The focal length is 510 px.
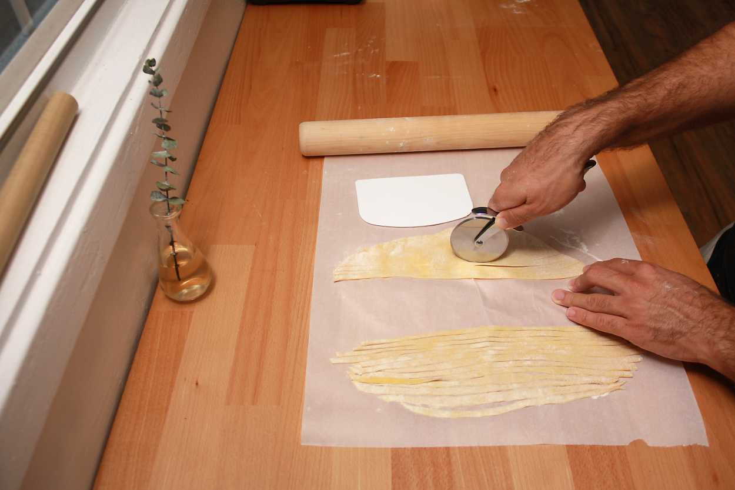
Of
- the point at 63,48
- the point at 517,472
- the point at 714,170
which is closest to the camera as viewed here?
the point at 517,472

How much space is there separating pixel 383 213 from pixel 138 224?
0.40 m

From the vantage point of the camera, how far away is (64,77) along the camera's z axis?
77cm

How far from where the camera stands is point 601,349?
0.76m

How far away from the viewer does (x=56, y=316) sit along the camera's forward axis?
0.57m

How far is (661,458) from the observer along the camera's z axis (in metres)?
0.66

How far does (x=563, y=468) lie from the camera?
25.5 inches

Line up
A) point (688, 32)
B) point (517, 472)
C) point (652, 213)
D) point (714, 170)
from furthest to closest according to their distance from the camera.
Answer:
point (688, 32) > point (714, 170) > point (652, 213) > point (517, 472)

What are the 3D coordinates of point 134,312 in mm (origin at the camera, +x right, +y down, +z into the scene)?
(-353, 102, 770)

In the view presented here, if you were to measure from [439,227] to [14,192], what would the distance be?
63cm

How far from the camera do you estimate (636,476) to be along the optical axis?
0.64 meters

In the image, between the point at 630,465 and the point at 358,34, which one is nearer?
the point at 630,465

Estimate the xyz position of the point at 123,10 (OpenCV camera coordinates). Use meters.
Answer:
(-0.43, -0.41, 0.89)

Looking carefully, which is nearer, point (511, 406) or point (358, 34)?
point (511, 406)

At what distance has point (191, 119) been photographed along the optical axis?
999 mm

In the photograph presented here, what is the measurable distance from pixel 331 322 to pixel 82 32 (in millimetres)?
615

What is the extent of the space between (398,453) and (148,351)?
1.28ft

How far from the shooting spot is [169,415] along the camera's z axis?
2.26 feet

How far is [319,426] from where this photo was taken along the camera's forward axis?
0.68m

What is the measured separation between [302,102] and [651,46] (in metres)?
2.15

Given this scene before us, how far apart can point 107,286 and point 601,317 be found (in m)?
0.71

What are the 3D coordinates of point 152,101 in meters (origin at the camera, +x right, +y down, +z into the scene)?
(-0.34, -0.23, 0.81)

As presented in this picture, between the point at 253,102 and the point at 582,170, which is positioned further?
the point at 253,102
